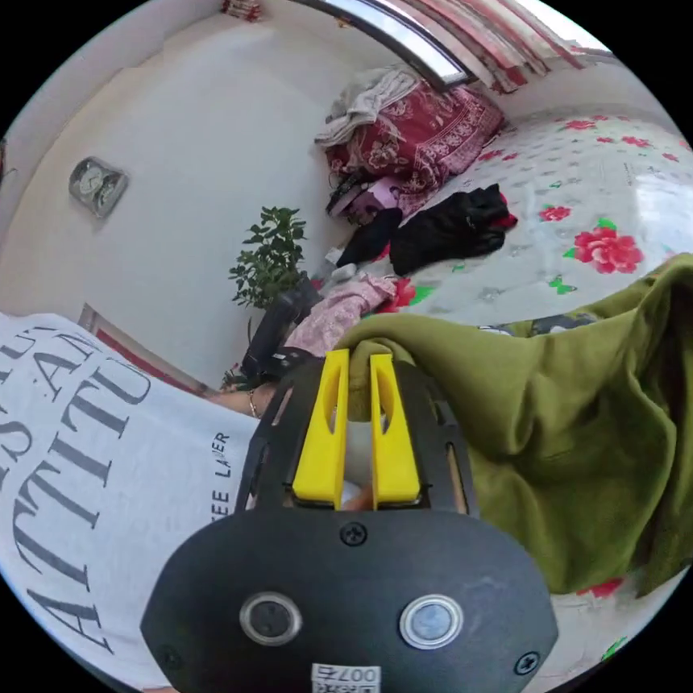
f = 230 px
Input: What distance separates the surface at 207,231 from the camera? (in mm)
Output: 1056 mm
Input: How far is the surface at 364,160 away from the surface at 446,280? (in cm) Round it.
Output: 90 cm
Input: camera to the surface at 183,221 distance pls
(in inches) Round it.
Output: 38 in
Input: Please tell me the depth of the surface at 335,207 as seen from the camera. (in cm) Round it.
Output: 118 cm
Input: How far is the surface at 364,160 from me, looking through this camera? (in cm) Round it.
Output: 93 cm
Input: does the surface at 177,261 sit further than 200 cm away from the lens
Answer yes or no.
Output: No
